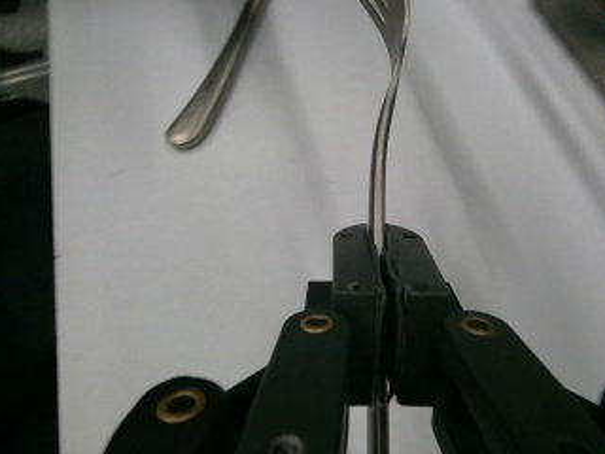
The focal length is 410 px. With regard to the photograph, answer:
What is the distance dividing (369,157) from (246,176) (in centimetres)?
5.8

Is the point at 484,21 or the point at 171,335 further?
the point at 484,21

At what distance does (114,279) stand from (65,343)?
0.102 feet

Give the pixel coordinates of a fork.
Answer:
(382, 142)

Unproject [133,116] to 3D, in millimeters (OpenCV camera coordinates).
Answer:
(-87, -58, 220)

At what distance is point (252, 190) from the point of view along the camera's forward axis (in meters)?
0.19

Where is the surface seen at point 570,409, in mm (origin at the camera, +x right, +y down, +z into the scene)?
(33, 23, 49)

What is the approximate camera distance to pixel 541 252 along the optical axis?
0.16 m

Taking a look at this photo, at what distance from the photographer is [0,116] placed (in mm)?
315

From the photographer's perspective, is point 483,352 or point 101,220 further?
point 101,220

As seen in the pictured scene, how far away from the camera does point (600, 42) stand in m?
0.18

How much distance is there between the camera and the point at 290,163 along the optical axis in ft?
0.64

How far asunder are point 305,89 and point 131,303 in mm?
130

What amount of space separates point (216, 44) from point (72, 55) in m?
0.08

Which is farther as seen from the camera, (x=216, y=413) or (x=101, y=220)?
(x=101, y=220)

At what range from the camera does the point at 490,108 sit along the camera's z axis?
0.19 m

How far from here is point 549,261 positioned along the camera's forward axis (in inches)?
6.25

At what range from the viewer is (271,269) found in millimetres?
176
